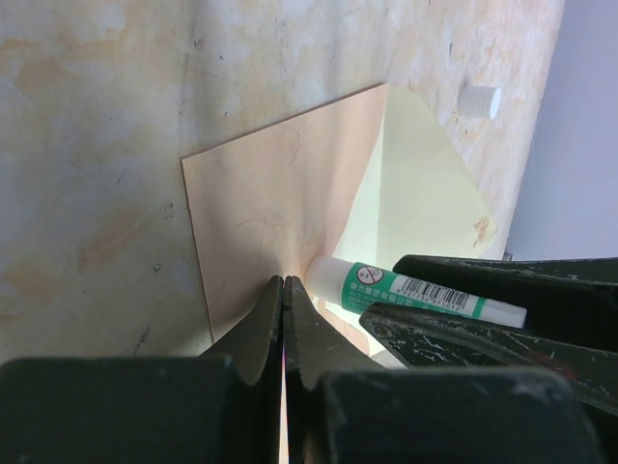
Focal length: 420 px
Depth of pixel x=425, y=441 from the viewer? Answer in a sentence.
From the viewpoint of this photo, pixel x=425, y=441 is 1.2 in away.
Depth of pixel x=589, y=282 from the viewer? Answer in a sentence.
From the viewpoint of this photo, pixel x=589, y=282 is 4.9 in away.
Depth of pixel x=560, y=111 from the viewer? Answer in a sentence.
From the viewpoint of this photo, pixel x=560, y=111 is 23.3 in away.
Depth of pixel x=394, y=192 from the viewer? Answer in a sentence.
From the viewpoint of this photo, pixel x=394, y=192 is 8.3 in away.
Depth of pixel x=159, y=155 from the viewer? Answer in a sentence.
From the viewpoint of this photo, pixel x=159, y=155 is 3.9 in away.
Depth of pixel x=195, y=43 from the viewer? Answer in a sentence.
From the viewpoint of this photo, pixel x=195, y=43 is 3.9 in away.
